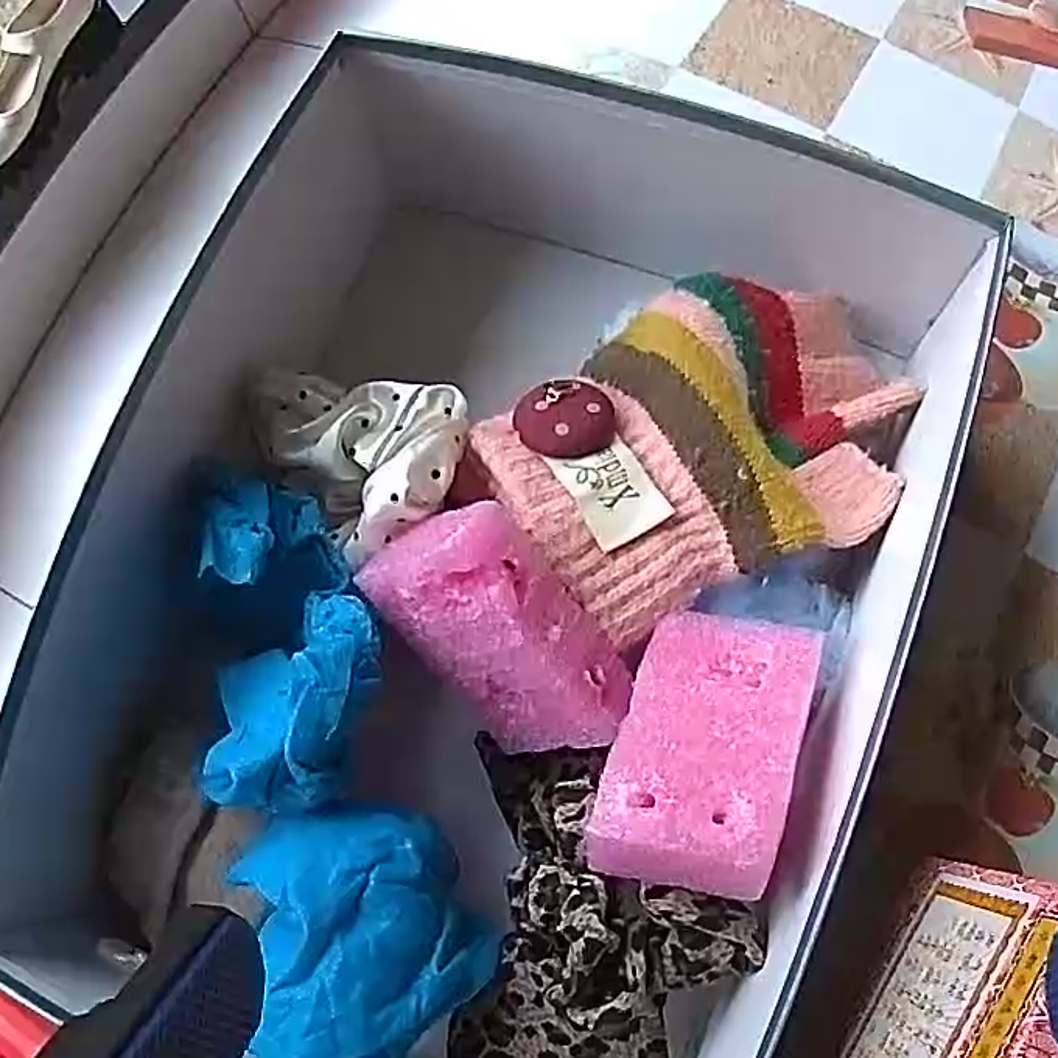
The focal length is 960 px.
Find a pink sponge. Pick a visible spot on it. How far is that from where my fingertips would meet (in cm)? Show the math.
Where the fingertips would meet: at (660, 903), depth: about 12.9 cm
Pink sponge: at (699, 772), depth: about 21.7 cm
Forward = object depth - fingertip depth = 21.7 - 12.9 = 8.8 cm
Right of the fingertips: about 0.9 cm
Down from the fingertips: about -0.6 cm
Distance = sqrt(forward^2 + right^2 + down^2) = sqrt(8.8^2 + 0.9^2 + (-0.6)^2) = 8.9 cm
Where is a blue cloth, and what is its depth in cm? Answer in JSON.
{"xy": [371, 948], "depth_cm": 21.9}
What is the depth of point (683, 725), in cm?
22.6
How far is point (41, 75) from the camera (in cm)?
68.3
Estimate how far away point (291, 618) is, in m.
0.25
